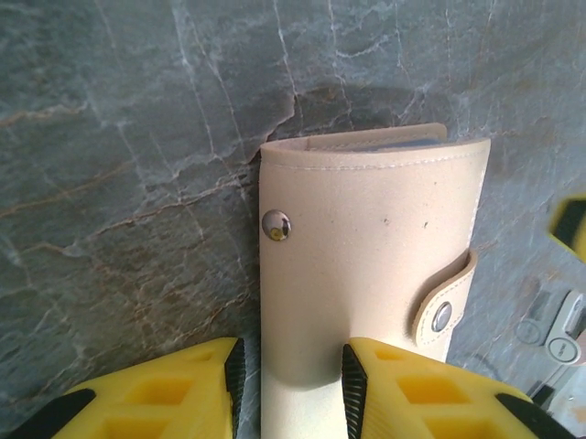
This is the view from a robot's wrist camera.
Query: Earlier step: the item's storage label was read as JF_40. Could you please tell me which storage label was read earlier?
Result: The storage label was read as JF_40.
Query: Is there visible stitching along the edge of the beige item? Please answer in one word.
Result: Yes
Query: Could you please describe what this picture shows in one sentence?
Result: A beige wallet-like case with a snap strap sits on a dark, veined stone-look surface, with two yellow gripper fingers with black ridged tips in front of it.
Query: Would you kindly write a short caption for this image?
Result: A gripper's yellow fingers reach toward a beige snap-closure case on a marbled grey surface.
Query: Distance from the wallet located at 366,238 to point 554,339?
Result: I get 351 millimetres.
